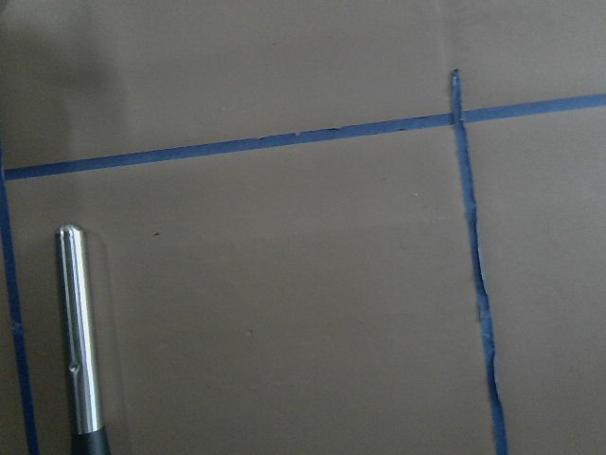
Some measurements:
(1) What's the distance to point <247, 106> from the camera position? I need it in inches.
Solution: 14.6 in
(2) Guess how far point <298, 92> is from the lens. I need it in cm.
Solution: 36.8 cm
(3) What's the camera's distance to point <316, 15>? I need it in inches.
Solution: 14.4 in
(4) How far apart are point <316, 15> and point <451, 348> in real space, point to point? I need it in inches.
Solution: 11.7 in
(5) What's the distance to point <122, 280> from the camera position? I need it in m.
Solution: 0.379 m
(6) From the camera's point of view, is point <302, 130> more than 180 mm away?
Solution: Yes
